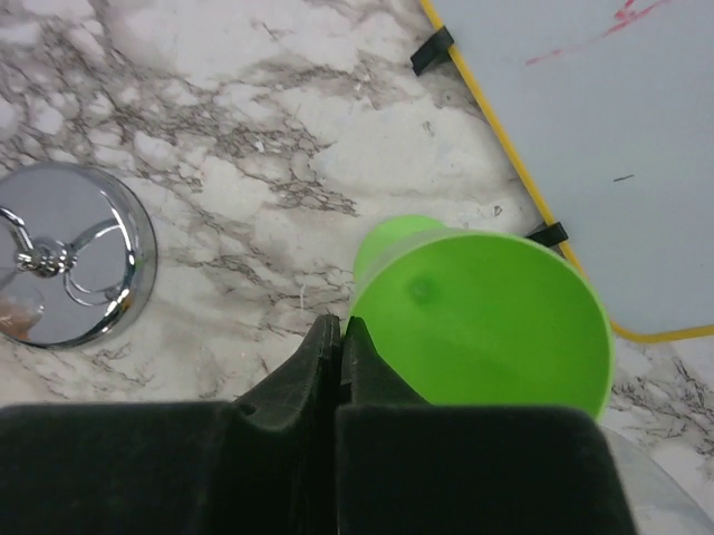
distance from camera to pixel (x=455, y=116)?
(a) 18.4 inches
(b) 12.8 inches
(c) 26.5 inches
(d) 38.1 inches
b
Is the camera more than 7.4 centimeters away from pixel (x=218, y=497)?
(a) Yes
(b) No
b
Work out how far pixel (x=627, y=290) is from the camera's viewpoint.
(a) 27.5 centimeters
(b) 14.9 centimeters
a
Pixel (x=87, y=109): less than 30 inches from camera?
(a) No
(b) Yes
b
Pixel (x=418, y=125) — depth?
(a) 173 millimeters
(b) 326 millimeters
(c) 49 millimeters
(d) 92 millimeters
b
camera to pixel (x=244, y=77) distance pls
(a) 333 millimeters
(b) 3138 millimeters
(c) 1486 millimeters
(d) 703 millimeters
a
